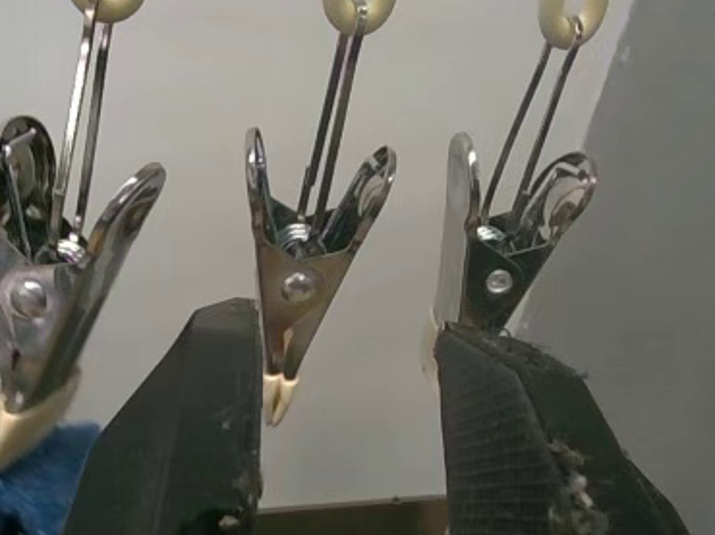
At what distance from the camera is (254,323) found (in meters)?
0.09

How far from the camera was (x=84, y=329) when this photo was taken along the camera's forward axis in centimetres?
16.7

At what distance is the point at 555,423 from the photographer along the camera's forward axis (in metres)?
0.07

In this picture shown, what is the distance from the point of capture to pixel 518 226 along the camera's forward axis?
21.7cm

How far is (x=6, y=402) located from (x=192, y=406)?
0.366ft

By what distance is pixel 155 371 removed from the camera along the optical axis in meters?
0.08

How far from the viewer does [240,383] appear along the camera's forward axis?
2.96 inches

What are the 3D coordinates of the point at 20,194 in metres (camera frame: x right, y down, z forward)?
(-0.074, -0.016, 0.161)

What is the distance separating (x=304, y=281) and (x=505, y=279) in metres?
0.06

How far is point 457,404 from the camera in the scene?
3.76 inches

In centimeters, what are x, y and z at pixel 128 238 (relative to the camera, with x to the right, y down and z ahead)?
(-5.8, -0.7, 18.8)

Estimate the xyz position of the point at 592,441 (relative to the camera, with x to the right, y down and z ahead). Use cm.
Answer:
(2.2, 1.6, 7.3)

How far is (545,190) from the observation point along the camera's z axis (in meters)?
0.22

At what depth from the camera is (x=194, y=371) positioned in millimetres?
77
